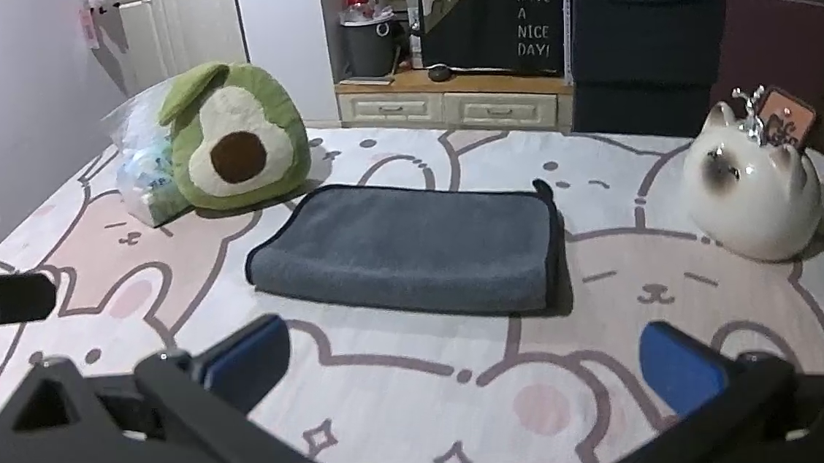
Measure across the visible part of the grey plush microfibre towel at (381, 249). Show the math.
True span ≈ 30.3 cm
Edges: (251, 252), (559, 247)
Span in pixels = sqrt((559 - 251)^2 + (252 - 247)^2) = 308 px
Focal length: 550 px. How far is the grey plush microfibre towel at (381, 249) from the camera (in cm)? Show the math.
Depth = focal length * true span / span in pixels = 550 * 30.3 / 308 = 54.1 cm
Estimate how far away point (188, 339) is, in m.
0.456
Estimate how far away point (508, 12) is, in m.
2.165
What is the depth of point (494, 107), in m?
2.313
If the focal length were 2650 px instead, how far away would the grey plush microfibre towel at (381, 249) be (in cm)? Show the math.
Depth = focal length * true span / span in pixels = 2650 * 30.3 / 308 = 260.7 cm
